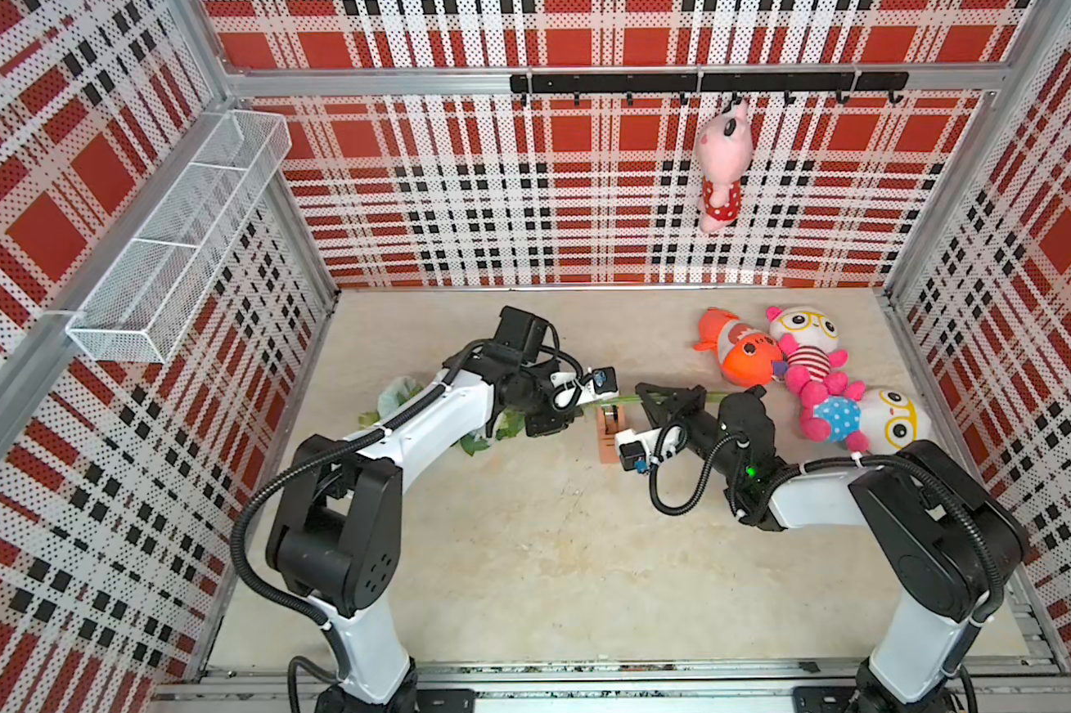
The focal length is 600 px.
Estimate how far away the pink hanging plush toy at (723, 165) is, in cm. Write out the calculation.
Opposite edges: (723, 108), (723, 222)
Actual size ≈ 18.0 cm
Size in the image = 222 - 108 = 114 px
Distance from the camera = focal length · actual size / size in the image = 600 · 18.0 / 114 = 94.7 cm
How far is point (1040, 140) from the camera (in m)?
0.887
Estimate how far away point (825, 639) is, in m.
0.821
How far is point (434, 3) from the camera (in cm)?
84.3
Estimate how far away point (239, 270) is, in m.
0.985
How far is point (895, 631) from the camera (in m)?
0.600
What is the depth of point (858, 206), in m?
1.140
